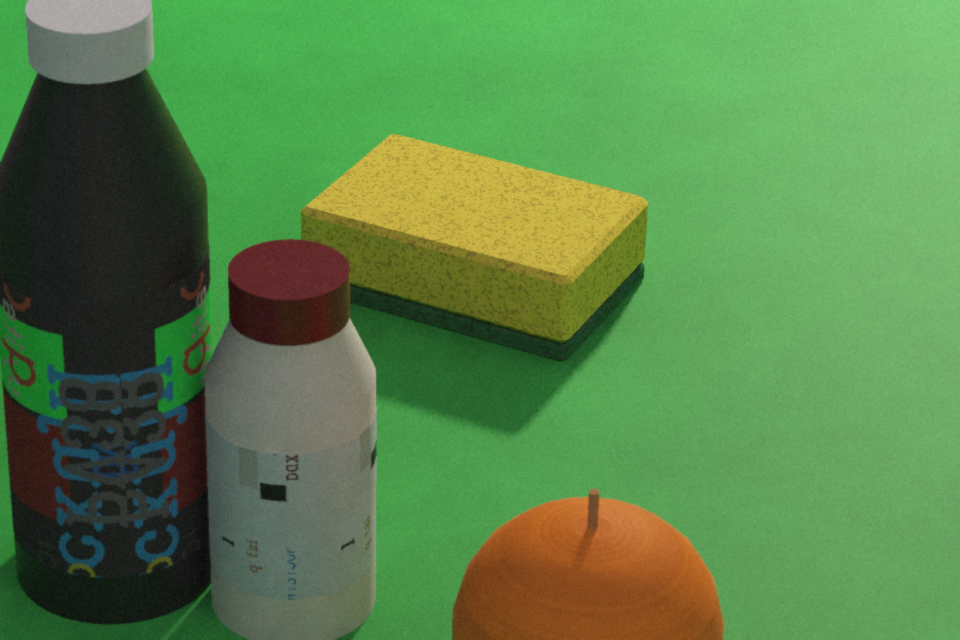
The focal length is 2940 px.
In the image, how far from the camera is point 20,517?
75.7 cm

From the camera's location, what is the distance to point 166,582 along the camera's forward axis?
759 millimetres

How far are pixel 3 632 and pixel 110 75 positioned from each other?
0.156 metres

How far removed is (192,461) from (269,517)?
2.9 centimetres

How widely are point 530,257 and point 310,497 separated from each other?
0.163 meters

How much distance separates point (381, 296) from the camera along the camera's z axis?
89.5cm

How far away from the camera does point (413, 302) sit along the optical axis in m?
0.892

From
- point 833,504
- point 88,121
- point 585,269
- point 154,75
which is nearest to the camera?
point 88,121

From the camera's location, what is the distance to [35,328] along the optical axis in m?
0.718

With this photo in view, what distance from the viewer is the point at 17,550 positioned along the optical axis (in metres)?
0.768

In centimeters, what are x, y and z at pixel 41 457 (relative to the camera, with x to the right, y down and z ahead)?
(-11.0, 3.5, 73.8)

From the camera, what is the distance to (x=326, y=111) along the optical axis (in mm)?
1014

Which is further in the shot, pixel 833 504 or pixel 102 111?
pixel 833 504

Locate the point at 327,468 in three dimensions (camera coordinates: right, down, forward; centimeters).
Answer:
(-3.8, 3.7, 72.8)

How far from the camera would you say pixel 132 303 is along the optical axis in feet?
2.337

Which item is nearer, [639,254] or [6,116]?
[639,254]

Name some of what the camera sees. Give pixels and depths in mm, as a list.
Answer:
- bottle [104,325]: 714 mm

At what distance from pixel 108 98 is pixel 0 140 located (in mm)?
301
